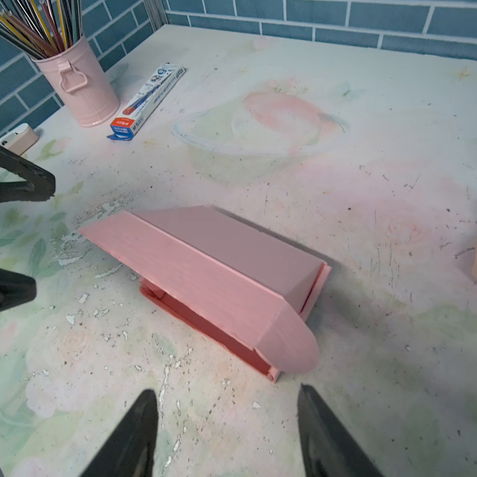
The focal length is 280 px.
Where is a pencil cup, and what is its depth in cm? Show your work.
Location: (74, 73)
Edges: (59, 96), (104, 72)
Size in pixels = √((104 - 59)² + (96 - 72)²) = 51 px
Actual size ≈ 8.6 cm
Depth = focal length × actual size / size in pixels = 280 × 8.6 / 51 = 47.2 cm
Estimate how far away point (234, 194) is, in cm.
36.4
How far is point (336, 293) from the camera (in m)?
0.270
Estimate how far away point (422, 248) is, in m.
0.275
